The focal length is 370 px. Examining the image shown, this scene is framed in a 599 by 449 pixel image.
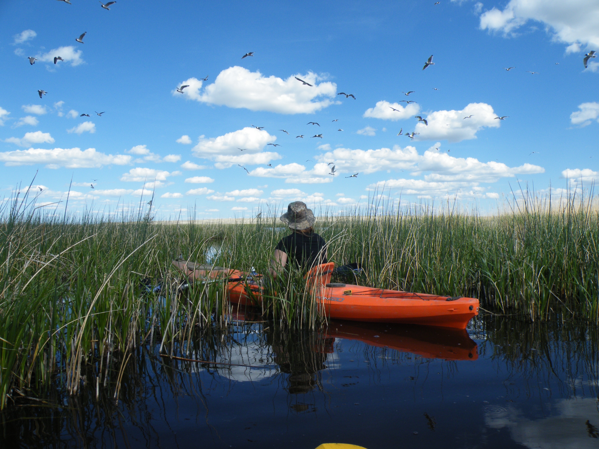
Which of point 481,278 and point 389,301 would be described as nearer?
point 389,301

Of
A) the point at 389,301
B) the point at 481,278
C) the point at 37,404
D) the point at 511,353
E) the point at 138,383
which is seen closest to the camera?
the point at 37,404

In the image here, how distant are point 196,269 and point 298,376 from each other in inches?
53.6

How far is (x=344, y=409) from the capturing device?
81.4 inches

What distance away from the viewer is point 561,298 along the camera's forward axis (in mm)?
4219

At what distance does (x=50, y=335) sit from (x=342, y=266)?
3.47m

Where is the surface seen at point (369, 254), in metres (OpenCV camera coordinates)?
(0.94, 0.41, 4.96)

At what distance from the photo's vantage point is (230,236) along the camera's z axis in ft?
15.5

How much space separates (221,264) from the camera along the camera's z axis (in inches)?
162

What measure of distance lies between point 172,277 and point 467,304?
8.68ft

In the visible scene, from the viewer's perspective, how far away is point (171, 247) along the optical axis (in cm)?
541

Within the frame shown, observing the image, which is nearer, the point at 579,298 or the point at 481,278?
the point at 579,298

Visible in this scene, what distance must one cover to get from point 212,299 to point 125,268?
2.92 ft

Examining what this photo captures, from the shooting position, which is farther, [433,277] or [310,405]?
[433,277]

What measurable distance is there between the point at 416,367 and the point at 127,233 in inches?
170

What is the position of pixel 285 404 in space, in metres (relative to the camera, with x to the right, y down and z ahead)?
(-0.08, 1.05, 2.15)

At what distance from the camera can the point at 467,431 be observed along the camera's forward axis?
72.9 inches

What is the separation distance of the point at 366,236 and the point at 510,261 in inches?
77.2

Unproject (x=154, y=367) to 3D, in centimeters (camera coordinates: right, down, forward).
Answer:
(-105, 103, 265)

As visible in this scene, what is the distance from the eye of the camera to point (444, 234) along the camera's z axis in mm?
5078

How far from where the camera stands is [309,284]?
3.52 meters

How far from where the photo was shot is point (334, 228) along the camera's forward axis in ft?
23.3

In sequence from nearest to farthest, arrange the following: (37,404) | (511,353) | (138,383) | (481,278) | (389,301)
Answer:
(37,404), (138,383), (511,353), (389,301), (481,278)
